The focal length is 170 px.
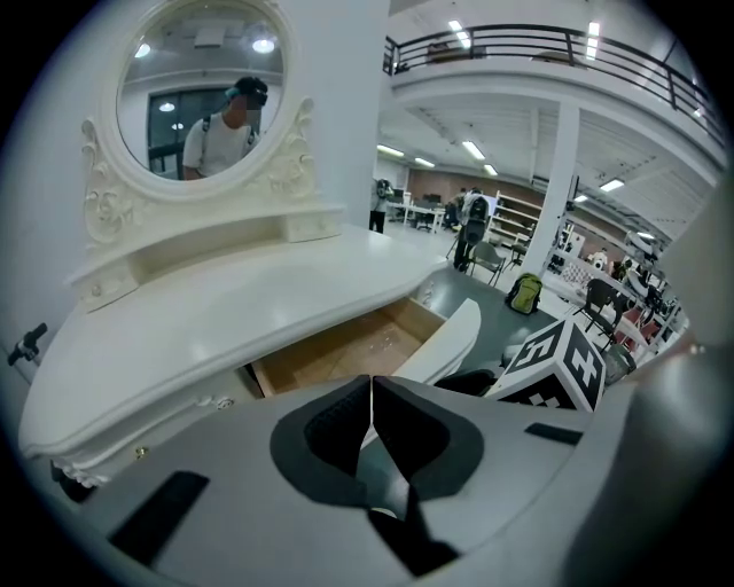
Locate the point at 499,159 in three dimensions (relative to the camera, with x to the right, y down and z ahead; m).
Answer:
(3.434, -3.449, 3.258)

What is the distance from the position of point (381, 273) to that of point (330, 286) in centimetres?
10.2

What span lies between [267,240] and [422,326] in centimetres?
47.2

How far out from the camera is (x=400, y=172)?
4647 millimetres

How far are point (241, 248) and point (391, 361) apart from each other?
0.457 metres

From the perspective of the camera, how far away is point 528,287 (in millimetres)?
1433

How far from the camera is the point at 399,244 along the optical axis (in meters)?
0.490

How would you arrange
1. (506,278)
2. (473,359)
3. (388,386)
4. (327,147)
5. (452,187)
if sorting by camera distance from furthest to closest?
(452,187)
(506,278)
(473,359)
(327,147)
(388,386)

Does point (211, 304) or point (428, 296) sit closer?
point (211, 304)

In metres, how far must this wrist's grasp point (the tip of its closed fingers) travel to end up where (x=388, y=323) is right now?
0.299

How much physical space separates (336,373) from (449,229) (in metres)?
5.864

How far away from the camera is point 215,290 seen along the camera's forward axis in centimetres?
22.9

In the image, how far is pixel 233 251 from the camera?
363mm

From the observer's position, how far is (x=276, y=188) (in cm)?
41.6

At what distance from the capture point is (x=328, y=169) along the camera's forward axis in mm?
519

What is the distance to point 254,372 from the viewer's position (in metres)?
0.193

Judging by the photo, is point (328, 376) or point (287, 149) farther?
point (287, 149)

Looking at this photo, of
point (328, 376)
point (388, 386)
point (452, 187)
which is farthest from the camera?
point (452, 187)

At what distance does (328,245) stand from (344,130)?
1.513 ft

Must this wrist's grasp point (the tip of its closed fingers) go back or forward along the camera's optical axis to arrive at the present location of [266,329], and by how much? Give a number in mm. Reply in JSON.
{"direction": "forward", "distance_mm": 67}

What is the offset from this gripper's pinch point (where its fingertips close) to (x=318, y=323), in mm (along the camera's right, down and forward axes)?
(-71, -12, 97)

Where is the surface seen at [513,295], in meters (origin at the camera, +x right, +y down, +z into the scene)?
(1.592, 0.056, 1.591)

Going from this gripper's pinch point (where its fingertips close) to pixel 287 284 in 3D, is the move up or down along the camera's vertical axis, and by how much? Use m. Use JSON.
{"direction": "up", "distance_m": 0.062}

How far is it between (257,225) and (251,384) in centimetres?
39.6

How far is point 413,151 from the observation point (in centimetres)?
409.0

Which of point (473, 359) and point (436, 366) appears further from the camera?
point (473, 359)

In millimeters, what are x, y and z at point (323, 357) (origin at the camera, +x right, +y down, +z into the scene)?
(-86, 127, 310)
